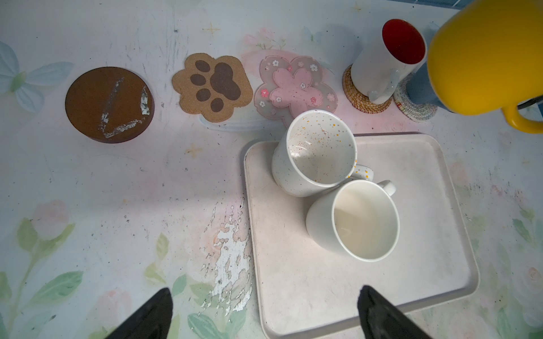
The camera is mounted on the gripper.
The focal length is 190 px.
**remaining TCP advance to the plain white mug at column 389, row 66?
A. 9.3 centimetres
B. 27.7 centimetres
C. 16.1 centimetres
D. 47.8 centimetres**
B. 27.7 centimetres

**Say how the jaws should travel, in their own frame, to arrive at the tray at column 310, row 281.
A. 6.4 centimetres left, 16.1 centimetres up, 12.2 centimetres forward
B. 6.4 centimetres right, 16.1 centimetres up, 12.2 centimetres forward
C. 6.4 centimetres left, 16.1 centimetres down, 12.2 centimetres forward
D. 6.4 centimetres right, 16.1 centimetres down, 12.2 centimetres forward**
D. 6.4 centimetres right, 16.1 centimetres down, 12.2 centimetres forward

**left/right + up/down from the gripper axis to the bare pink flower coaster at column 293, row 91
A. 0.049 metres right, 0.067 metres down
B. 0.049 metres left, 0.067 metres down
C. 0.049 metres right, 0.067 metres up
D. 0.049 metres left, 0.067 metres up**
C. 0.049 metres right, 0.067 metres up

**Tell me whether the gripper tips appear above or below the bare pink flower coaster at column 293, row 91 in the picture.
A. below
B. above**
A. below

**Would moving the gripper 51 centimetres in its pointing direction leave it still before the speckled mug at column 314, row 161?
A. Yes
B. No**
B. No

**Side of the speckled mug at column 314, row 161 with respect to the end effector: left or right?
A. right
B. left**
A. right

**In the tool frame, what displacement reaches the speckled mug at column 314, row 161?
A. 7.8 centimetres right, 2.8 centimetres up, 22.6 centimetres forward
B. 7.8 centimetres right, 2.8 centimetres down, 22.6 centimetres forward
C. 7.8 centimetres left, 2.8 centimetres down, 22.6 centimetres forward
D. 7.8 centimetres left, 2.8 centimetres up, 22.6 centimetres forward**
B. 7.8 centimetres right, 2.8 centimetres down, 22.6 centimetres forward

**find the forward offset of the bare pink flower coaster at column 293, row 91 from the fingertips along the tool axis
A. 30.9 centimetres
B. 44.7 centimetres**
A. 30.9 centimetres

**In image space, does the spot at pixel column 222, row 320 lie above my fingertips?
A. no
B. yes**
A. no

